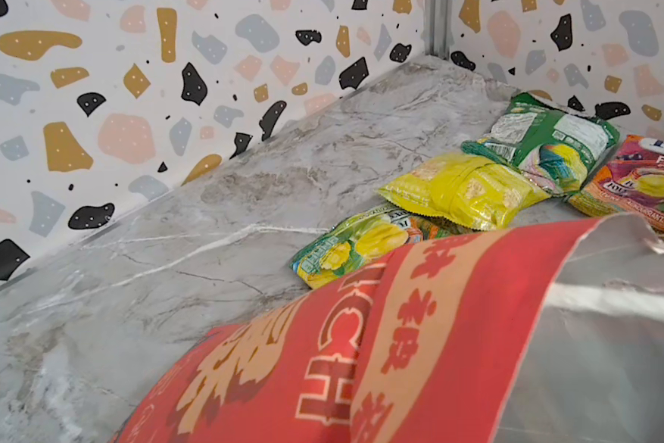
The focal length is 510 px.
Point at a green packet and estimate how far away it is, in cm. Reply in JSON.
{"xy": [381, 229], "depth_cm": 46.5}
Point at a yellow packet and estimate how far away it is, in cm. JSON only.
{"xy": [462, 188], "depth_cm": 47.3}
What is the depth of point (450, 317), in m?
0.106
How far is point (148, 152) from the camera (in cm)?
57.1
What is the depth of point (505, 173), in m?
0.495
